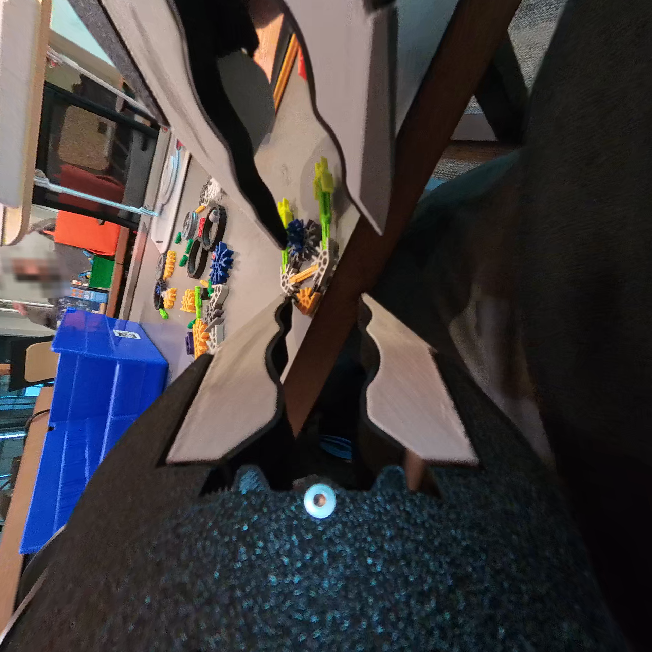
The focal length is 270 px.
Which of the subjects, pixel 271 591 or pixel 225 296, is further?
pixel 225 296

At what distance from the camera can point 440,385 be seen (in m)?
0.081

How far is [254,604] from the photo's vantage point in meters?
0.040

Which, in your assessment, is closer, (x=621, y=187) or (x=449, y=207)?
(x=621, y=187)

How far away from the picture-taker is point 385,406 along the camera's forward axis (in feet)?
0.244

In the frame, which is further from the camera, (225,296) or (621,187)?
(225,296)

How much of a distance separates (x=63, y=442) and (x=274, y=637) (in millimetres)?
582

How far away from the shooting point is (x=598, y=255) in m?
0.073

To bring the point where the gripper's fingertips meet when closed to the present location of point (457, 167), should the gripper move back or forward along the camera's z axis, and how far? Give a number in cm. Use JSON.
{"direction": "forward", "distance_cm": 65.8}

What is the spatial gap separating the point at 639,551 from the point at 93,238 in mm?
2100

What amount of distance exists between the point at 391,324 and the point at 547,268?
0.052 m

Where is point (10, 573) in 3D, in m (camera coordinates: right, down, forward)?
(-0.505, 0.395, 0.437)

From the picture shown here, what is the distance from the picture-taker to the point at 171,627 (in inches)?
1.49

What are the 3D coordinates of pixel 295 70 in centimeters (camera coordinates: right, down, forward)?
(-2.0, -17.3, 18.5)

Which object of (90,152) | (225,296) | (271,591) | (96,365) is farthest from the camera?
(90,152)

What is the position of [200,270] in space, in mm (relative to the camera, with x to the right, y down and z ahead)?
(-126, -56, 275)

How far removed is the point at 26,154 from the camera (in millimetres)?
318

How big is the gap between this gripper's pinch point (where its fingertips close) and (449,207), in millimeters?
128

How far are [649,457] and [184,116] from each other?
171 mm

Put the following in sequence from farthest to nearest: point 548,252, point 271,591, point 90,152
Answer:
point 90,152 > point 548,252 > point 271,591

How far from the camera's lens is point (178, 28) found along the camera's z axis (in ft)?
0.270

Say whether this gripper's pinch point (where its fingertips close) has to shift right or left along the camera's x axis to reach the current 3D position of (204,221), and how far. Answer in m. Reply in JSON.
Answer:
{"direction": "left", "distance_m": 0.120}

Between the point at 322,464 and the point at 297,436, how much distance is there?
0.029m

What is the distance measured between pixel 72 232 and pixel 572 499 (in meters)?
2.091

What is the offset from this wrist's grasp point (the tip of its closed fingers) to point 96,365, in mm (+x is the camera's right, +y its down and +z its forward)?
(-417, 87, 345)

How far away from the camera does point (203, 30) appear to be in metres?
0.089

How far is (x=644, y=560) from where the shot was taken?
0.064 meters
